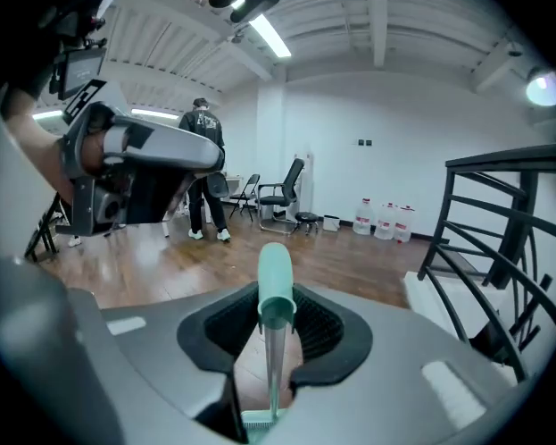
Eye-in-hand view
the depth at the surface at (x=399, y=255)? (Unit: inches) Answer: 35.7 in.
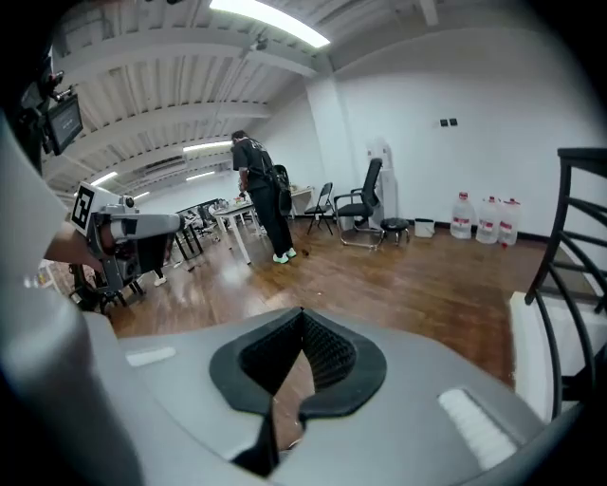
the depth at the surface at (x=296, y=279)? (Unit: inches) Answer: 41.8 in.
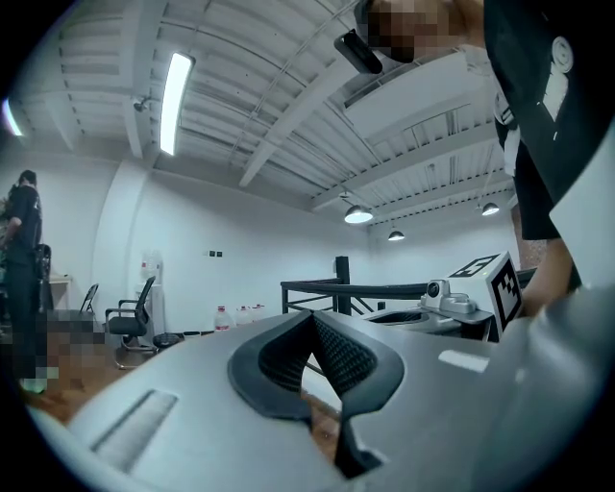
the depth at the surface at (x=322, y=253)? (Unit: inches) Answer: 109.2 in.
